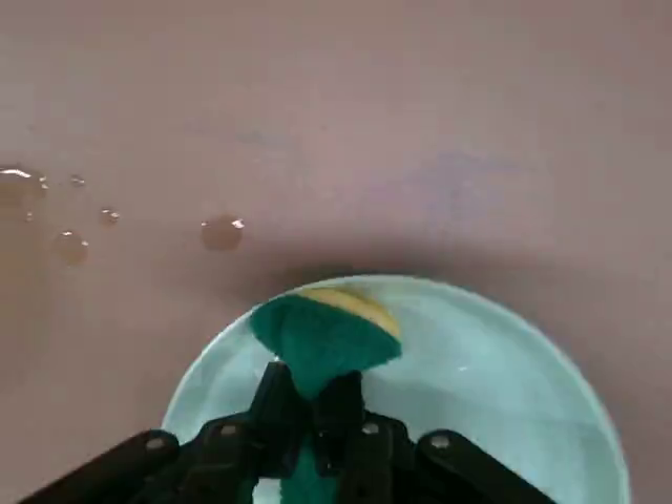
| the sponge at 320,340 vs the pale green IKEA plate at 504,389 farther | pale green IKEA plate |
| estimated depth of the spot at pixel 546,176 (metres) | 0.158 |
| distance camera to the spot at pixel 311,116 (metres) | 0.166 |
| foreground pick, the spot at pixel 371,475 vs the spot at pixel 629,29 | spot at pixel 371,475 |
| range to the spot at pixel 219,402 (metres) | 0.175 |
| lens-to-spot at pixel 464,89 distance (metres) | 0.158 |
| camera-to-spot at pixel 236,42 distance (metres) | 0.167 |
